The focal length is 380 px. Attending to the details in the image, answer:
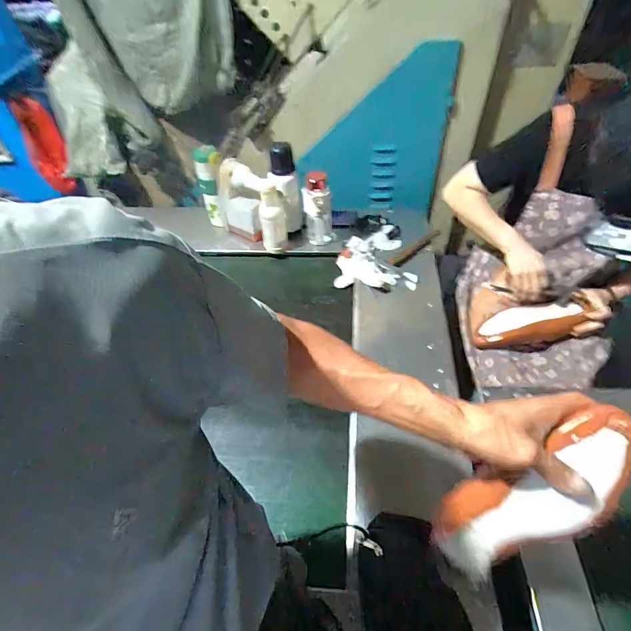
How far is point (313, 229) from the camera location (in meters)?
1.101

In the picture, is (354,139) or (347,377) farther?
(354,139)

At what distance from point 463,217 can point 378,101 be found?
16.63 inches

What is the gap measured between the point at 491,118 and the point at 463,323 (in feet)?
2.623

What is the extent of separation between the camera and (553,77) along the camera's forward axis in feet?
3.824

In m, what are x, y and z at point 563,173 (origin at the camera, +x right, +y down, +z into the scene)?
(0.560, -0.321, 0.867)

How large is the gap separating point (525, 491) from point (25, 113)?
8.164 feet

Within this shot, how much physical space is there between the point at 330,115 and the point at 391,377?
3.533ft

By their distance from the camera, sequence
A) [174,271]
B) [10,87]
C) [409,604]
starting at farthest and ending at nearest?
[10,87] → [409,604] → [174,271]

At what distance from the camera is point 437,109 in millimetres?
1228

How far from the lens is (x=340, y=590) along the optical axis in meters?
0.556

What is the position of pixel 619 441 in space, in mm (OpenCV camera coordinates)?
(287, 118, 362)

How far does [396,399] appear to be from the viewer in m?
0.405

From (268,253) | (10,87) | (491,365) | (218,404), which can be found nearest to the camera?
(218,404)

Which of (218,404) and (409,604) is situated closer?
(409,604)

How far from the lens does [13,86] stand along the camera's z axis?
1.827m

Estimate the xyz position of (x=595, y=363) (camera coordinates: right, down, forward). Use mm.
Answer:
(640, 110, 877)

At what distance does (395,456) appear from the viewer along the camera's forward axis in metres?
0.713

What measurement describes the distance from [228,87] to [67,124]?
2.139 ft

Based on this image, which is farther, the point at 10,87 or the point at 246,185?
the point at 10,87

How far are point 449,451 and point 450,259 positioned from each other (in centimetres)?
92.1

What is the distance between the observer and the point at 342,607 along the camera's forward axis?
21.47 inches

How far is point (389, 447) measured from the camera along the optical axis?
71.5 cm
